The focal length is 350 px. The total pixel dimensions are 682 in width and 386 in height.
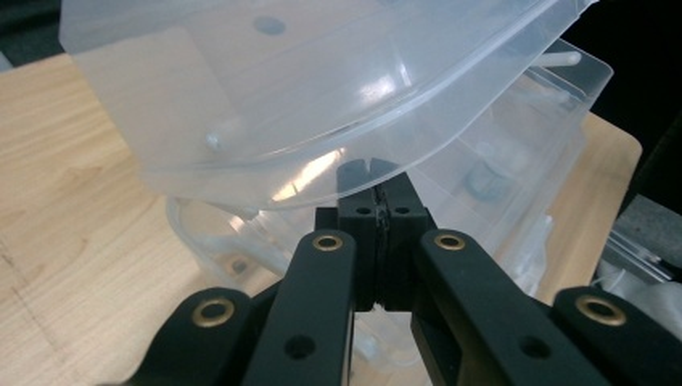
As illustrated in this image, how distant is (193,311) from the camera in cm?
6.0

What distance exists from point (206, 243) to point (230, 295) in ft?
0.84

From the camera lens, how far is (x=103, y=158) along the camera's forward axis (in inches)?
13.17

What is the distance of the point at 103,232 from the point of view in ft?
0.96

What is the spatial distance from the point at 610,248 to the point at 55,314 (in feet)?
4.89

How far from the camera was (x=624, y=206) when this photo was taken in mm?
438

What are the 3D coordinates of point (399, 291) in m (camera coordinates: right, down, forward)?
(0.015, 0.025, 0.089)

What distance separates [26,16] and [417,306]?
1992mm

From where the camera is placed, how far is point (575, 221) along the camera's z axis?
0.39 m

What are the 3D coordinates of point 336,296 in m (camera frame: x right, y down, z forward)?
(-0.001, 0.018, 0.062)

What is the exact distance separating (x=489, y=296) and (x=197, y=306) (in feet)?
0.17

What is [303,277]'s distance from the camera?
6.7cm

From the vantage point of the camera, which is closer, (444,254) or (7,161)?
(444,254)

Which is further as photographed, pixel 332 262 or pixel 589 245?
pixel 589 245

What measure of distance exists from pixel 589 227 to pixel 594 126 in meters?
0.20

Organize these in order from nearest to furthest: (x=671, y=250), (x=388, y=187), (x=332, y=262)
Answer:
1. (x=332, y=262)
2. (x=388, y=187)
3. (x=671, y=250)

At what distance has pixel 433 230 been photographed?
82mm

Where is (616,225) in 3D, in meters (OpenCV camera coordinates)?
(1.012, 0.120, 1.270)

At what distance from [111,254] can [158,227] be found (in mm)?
40

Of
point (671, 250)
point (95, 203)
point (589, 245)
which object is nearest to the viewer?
point (95, 203)

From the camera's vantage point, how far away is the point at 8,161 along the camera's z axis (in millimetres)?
317

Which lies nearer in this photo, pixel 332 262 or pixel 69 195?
pixel 332 262

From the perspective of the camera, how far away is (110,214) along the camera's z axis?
0.993 feet
